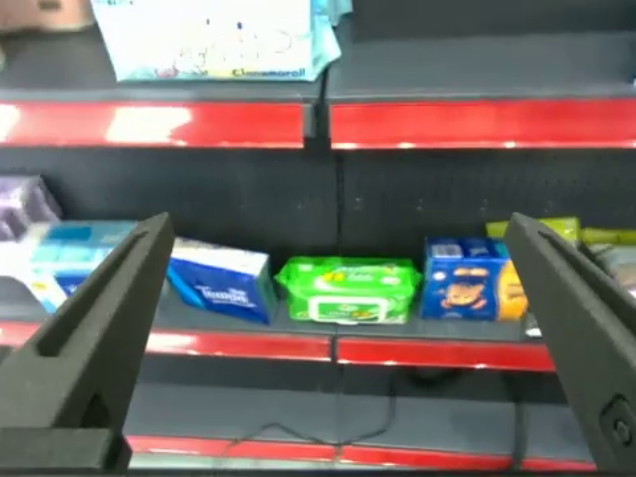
[request] depth from camera for the surface at (x=182, y=52)
Answer in mm. A rough figure will do.
[reply] approximately 394 mm
[request] Of the surface at (x=70, y=149) and the surface at (x=126, y=118), which is a longer way from the camera?
[reply] the surface at (x=70, y=149)
[request] How far does the surface at (x=290, y=347) lie from the point of view of this shot? Answer in mm. A rough figure will do.
[reply] approximately 668 mm
[request] how far away is the surface at (x=588, y=68) from the camera in this shot
Answer in mm. A rough figure will do.
[reply] approximately 404 mm
